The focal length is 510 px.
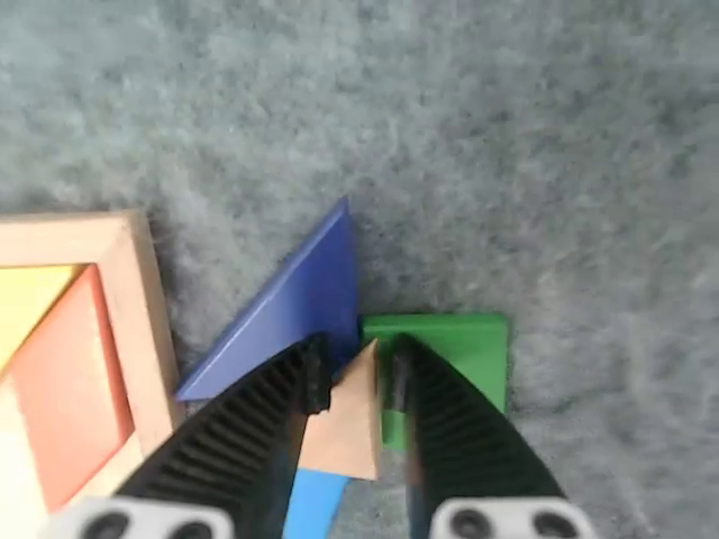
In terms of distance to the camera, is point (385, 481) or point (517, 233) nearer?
point (517, 233)

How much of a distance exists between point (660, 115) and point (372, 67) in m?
0.062

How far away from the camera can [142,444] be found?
0.132 meters

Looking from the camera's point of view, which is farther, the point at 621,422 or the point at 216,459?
the point at 621,422

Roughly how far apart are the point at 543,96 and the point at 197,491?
0.329ft

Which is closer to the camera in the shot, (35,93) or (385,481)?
(35,93)

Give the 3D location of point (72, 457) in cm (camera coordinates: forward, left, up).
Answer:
(13.2, 7.2, -5.0)

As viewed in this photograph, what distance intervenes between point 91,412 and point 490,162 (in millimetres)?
114

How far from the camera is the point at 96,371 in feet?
0.408

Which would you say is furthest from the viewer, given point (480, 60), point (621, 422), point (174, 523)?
point (621, 422)

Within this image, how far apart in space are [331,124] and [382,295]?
43 millimetres

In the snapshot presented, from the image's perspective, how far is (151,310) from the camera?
12.1cm

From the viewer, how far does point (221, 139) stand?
11.6 centimetres

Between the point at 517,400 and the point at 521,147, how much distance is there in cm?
6.4

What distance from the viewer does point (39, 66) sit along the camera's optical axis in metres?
0.113

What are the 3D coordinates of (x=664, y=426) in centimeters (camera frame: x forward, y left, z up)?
(13.3, -8.1, -4.2)

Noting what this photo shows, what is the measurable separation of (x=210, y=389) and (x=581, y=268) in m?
0.095

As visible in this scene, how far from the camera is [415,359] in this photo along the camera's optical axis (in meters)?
0.114

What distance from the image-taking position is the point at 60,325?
4.76 inches

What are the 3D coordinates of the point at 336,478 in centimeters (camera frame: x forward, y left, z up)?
(13.4, 0.5, -5.6)

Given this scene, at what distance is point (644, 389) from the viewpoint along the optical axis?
13.0 centimetres

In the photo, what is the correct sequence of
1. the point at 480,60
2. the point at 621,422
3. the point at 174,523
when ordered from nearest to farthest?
the point at 174,523 → the point at 480,60 → the point at 621,422

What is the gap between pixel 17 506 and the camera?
15.1cm
